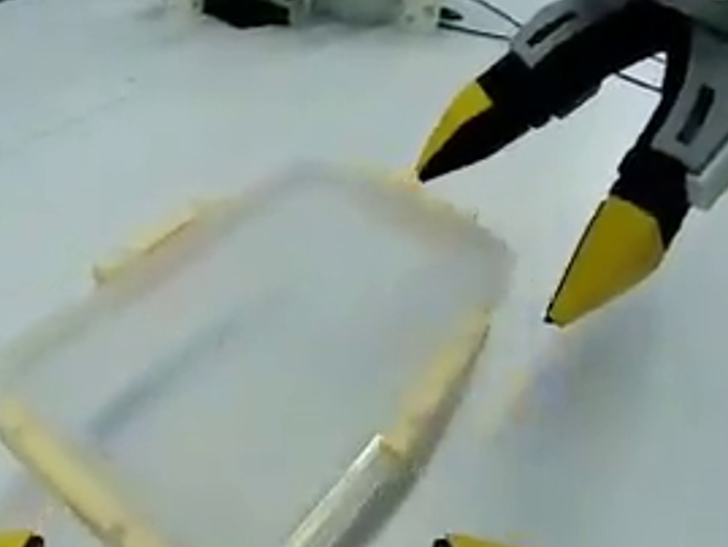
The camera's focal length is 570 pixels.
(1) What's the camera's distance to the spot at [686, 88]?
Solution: 173 millimeters
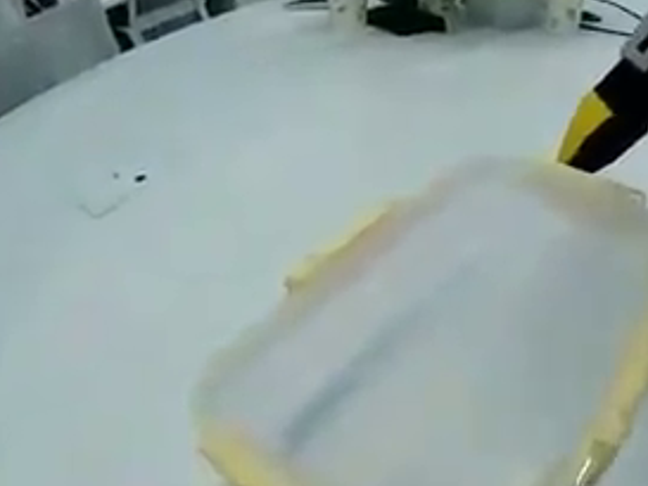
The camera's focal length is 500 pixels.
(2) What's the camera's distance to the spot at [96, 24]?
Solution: 886 millimeters
